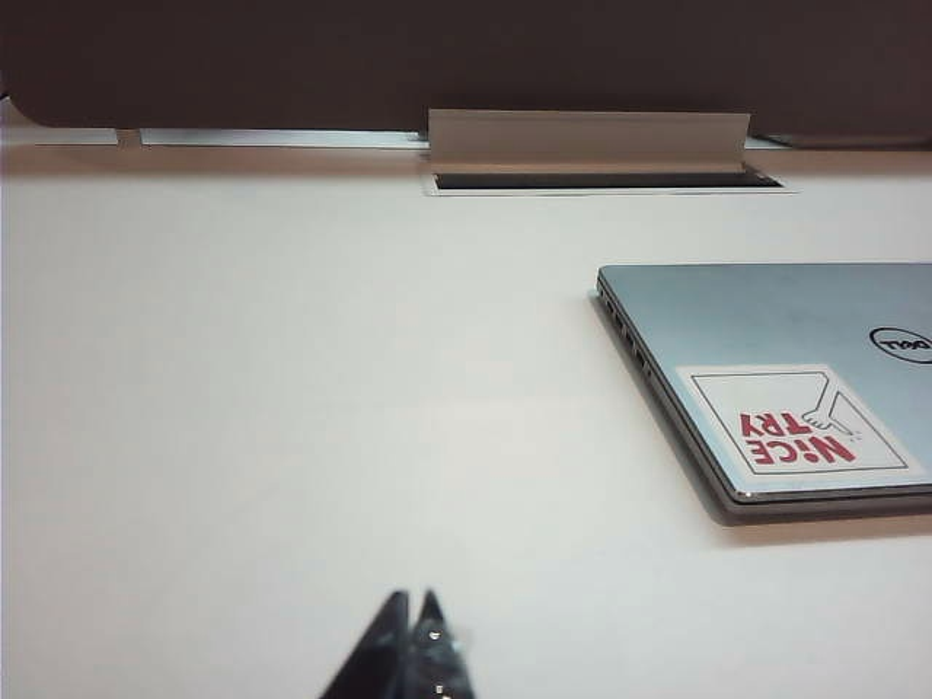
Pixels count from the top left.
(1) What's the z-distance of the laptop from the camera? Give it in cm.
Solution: 37.3 centimetres
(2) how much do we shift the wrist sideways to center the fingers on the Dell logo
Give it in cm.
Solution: 26.8 centimetres to the right
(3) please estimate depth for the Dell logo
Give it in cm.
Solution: 40.5 centimetres
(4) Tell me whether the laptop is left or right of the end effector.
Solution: right
